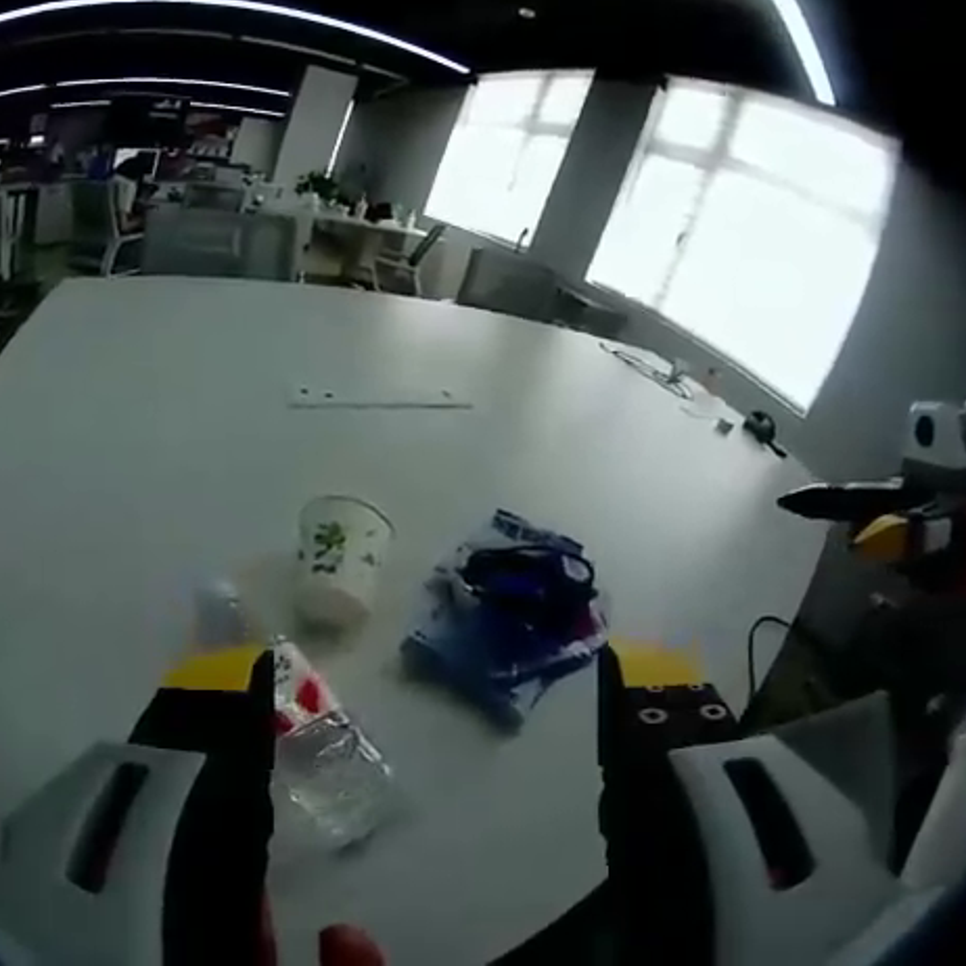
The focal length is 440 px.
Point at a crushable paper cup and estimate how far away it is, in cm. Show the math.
Location: (341, 557)
Edges: (296, 562), (379, 572)
Size in pixels = √((379 − 296)² + (572 − 562)²) = 84 px
Physical size ≈ 5.7 cm
Depth = focal length × physical size ÷ size in pixels = 440 × 5.7 ÷ 84 = 29.9 cm
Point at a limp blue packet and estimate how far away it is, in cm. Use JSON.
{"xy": [504, 615], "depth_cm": 30.0}
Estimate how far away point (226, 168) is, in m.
4.219
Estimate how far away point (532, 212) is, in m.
3.235
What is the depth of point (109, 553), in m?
0.268
